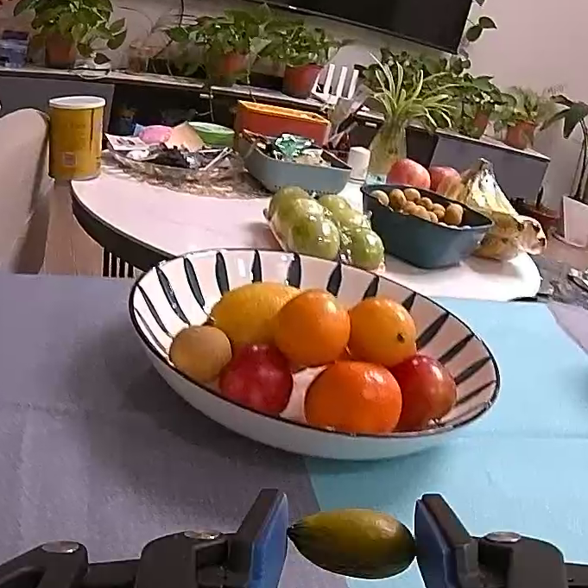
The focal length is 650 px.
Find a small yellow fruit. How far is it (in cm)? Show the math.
Position in the image: (199, 350)
Endpoints: (176, 335), (225, 365)
Apparent span = sqrt((225 - 176)**2 + (365 - 335)**2) = 57 px
Real span ~ 2.4 cm
Distance = focal length * real span / apparent span = 650 * 2.4 / 57 = 27.4 cm
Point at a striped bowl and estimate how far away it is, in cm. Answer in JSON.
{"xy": [174, 295], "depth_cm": 32.2}
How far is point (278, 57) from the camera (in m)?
2.312
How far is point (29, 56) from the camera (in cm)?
193.5
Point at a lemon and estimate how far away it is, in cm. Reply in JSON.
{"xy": [247, 311], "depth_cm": 27.7}
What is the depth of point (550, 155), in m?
3.140
